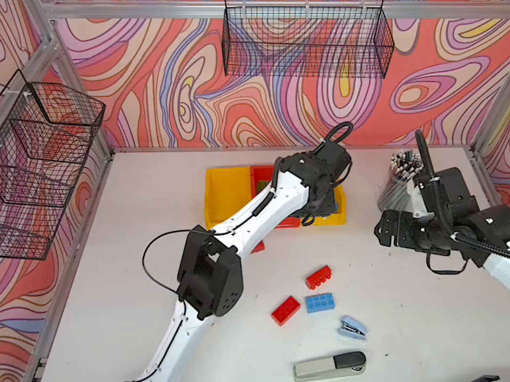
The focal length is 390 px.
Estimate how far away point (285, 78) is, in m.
1.114
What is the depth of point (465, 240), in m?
0.532
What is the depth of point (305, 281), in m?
0.939
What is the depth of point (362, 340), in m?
0.852
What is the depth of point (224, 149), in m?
1.283
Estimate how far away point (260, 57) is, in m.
1.055
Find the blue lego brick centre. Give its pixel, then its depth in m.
(313, 303), 0.896 m
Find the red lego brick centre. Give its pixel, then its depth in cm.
(283, 315), 88.6 cm
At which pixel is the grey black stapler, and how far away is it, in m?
(344, 364), 0.777 m
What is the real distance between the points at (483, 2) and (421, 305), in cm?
74.6
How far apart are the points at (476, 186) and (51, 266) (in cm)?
120.4
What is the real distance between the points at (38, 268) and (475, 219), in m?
0.926
